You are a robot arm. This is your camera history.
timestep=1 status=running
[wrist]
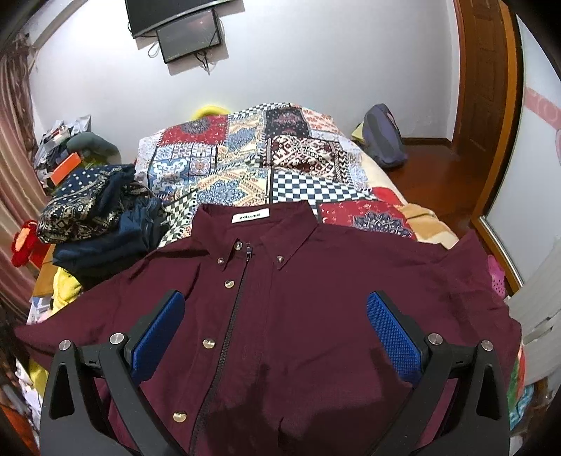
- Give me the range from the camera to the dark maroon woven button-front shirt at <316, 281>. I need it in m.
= 0.271
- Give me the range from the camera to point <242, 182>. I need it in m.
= 0.435
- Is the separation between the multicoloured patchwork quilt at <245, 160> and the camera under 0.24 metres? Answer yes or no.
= No
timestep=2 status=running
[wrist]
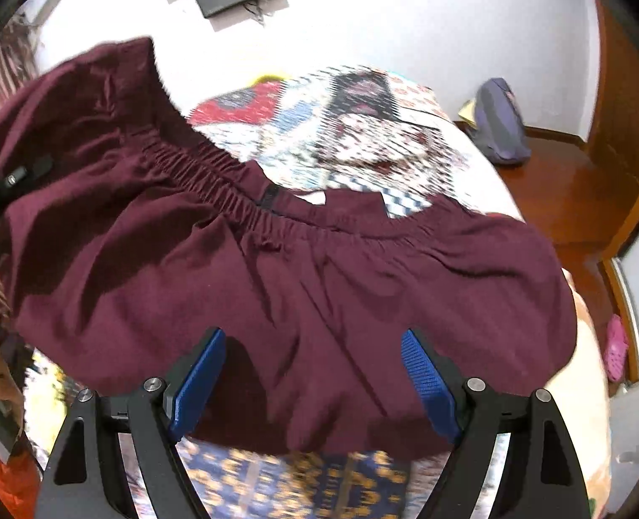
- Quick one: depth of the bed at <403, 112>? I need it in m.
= 0.445
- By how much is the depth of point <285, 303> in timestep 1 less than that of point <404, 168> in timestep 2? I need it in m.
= 0.161
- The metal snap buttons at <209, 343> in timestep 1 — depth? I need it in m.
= 0.202
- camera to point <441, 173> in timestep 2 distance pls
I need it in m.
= 0.393
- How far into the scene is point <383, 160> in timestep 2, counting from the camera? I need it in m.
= 0.408
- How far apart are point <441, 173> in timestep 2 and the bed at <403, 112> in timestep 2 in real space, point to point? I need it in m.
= 0.160
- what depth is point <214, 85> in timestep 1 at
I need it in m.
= 1.155
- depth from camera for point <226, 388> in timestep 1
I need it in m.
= 0.154
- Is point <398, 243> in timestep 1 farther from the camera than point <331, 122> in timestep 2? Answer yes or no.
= No
